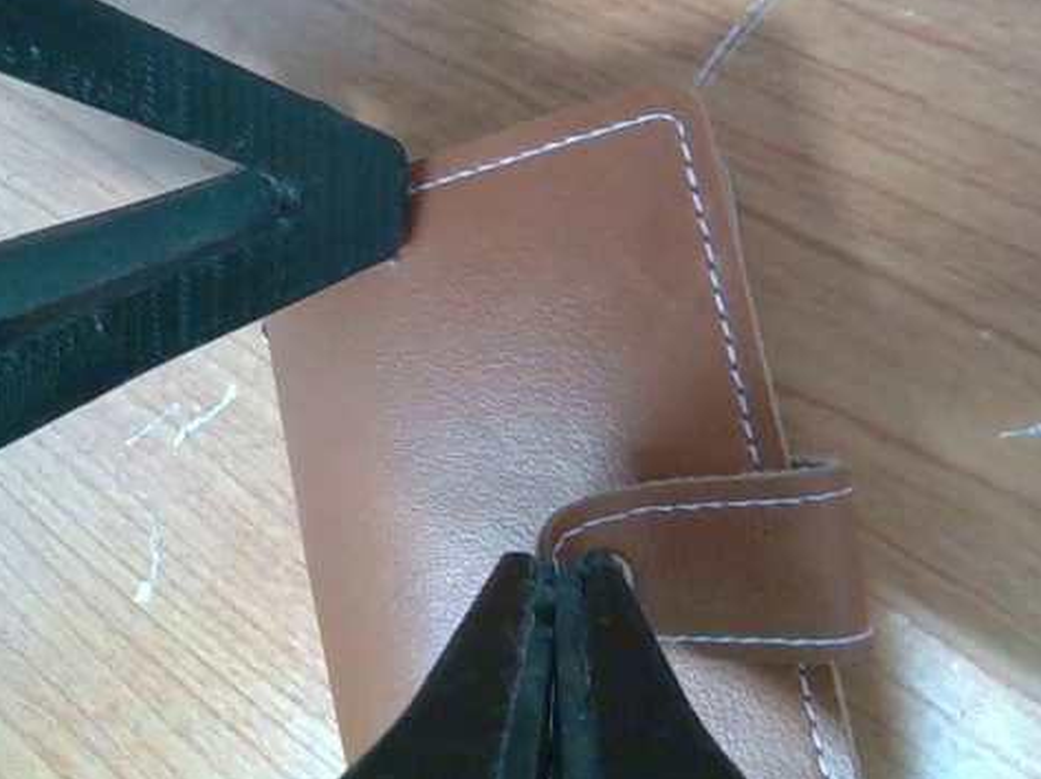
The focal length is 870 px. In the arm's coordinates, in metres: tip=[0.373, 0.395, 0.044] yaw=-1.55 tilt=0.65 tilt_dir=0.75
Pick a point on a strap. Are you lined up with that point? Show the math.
Strap: pixel (729, 551)
Spot straight below the gripper: (657, 523)
Offset right in the picture ≈ 0.016 m
Offset up in the picture ≈ 0.004 m
Picture right, in the arm's axes = (cos(yaw), sin(yaw)) = (cos(-1.55), sin(-1.55)) = (0.021, -1.000)
Picture up, in the arm's axes = (-sin(yaw), cos(yaw)) = (1.000, 0.021)
Move = offset right · picture right + offset up · picture up = 0.016 · (0.021, -1.000) + 0.004 · (1.000, 0.021) = (0.004, -0.016) m
New position = tip + move = (0.373, 0.395) + (0.004, -0.016) = (0.377, 0.379) m
Distance to move = √(0.004² + (-0.016)²) = 0.016 m
Lined up (within 0.02 m)? 0.016 < 0.02, so yes
